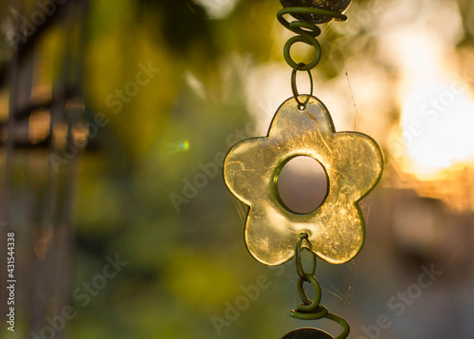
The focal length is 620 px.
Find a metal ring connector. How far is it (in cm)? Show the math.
Pixel: (296, 88)
Edge pixels: (298, 64), (302, 109)
Span in the image = √((302 − 298)² + (109 − 64)²) = 45 px
Actual span ≈ 1.4 cm
Depth = focal length × actual span ÷ span in the image = 620 × 1.4 ÷ 45 = 19.3 cm
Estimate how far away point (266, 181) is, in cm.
19.6
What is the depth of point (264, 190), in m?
0.20
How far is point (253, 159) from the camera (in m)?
0.20
